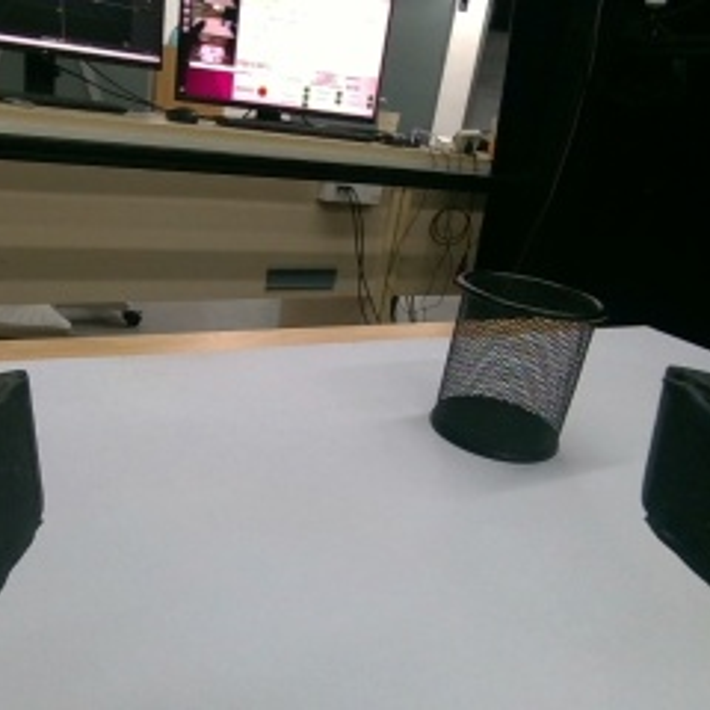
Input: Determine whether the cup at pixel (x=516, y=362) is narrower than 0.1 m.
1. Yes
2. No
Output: 1.
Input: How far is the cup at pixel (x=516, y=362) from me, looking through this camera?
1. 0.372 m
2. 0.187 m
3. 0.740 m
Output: 1.
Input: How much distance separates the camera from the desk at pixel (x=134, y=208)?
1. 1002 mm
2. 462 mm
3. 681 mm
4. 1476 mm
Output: 4.
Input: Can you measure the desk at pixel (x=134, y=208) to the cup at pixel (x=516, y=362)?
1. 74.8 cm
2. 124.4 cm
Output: 2.
